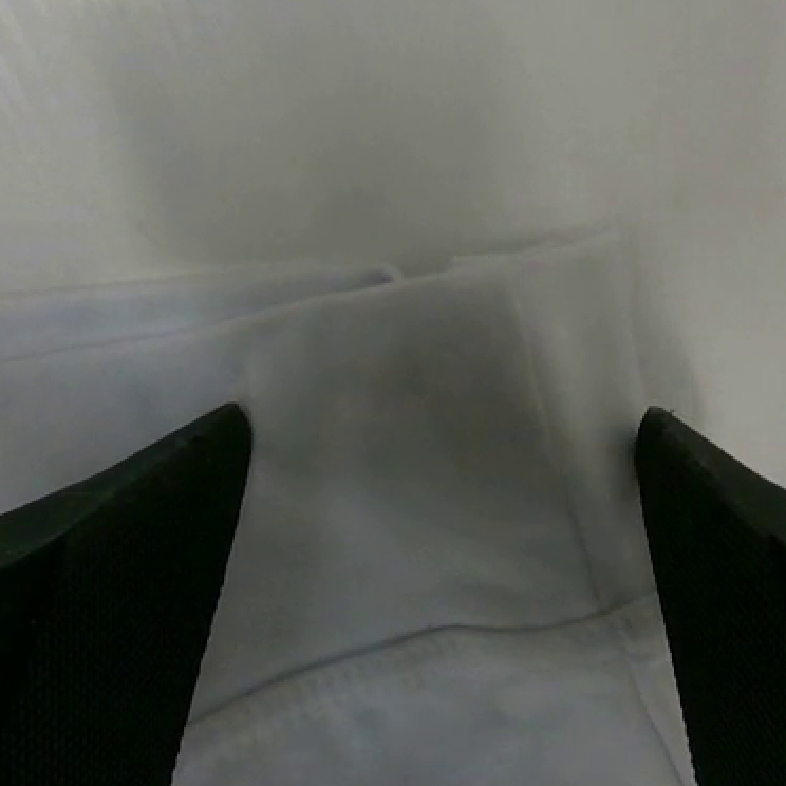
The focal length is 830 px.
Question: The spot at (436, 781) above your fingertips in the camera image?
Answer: No.

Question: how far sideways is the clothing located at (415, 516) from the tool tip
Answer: Best guess: 0.5 cm to the left.

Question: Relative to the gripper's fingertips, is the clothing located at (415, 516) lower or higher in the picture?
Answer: The clothing located at (415, 516) is lower in the picture.

